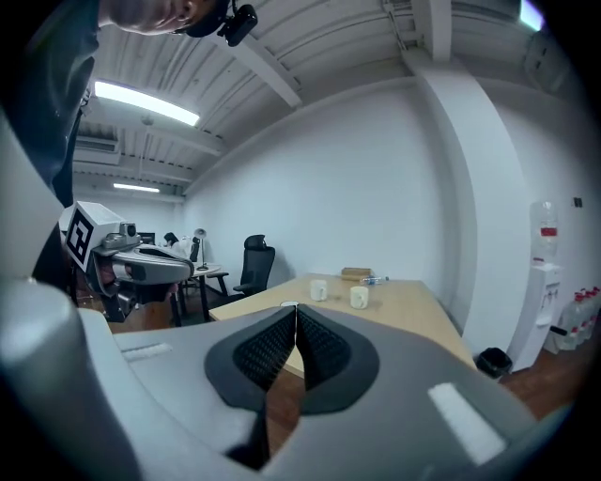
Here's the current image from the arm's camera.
From where this photo was taken, how far away is the spot at [302, 295]?
2.7 feet
Based on this photo, what's the distance between the spot at [177, 191] and the spot at [307, 222]?
16.4 feet
How do the spot at [369, 163] and the spot at [311, 270] compare, which is closer to the camera?
the spot at [369, 163]
What depth would a depth sensor at the camera report for the spot at [321, 209]?
4.3 feet
What's the z-distance of the spot at [177, 191] from the camera?
12.4 feet
Work out how far the spot at [324, 265] is from the camera's viewpoint.
4.3 feet
Distance, the spot at [302, 295] to the spot at [321, 209]?
2.7 feet
